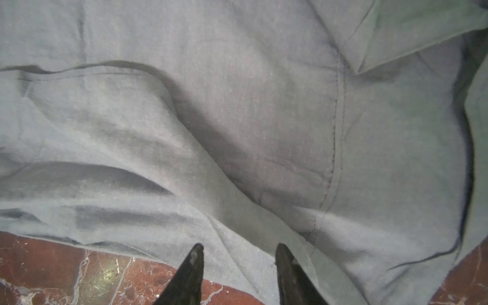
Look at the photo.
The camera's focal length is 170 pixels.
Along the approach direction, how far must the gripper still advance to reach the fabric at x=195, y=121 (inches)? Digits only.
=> 2.9
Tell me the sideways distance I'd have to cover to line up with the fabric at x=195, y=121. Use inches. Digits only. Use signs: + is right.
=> -1.3
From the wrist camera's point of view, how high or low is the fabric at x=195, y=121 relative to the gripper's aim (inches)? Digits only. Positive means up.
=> 1.8
